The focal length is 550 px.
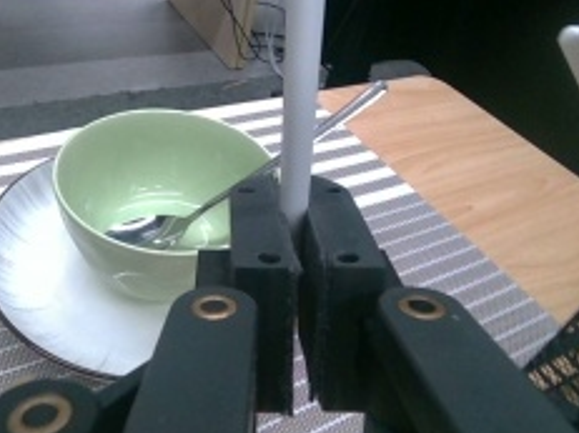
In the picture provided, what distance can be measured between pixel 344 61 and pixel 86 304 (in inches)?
52.05

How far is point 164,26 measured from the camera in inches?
72.63

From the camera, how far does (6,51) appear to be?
1520mm

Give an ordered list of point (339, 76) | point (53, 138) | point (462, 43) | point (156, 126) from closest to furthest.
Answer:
point (156, 126), point (53, 138), point (462, 43), point (339, 76)

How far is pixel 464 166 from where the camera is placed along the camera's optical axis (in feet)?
1.59

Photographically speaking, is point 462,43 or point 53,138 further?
point 462,43

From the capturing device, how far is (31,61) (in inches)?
59.54

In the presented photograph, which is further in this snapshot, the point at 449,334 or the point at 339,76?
the point at 339,76

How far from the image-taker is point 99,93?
1.46m

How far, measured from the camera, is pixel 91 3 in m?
1.86

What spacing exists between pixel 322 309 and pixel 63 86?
1.56 meters

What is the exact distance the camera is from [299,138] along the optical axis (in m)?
0.09

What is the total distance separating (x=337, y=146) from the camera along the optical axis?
465mm

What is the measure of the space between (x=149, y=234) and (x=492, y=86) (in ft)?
3.97

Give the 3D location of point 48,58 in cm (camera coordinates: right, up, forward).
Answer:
(-72.2, 47.4, 154.1)

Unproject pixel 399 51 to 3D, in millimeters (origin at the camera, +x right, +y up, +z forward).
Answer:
(305, 465, 1546)

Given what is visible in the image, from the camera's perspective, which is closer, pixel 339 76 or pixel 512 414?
pixel 512 414

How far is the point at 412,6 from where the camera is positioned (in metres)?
1.45

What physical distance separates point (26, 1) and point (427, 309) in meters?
2.08

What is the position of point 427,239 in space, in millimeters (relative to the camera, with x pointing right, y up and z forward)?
(97, -15, 402)

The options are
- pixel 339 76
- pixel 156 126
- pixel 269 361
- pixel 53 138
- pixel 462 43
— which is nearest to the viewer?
pixel 269 361

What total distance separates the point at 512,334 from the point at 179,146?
236 mm

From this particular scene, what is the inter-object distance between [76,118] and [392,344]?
1.44 meters
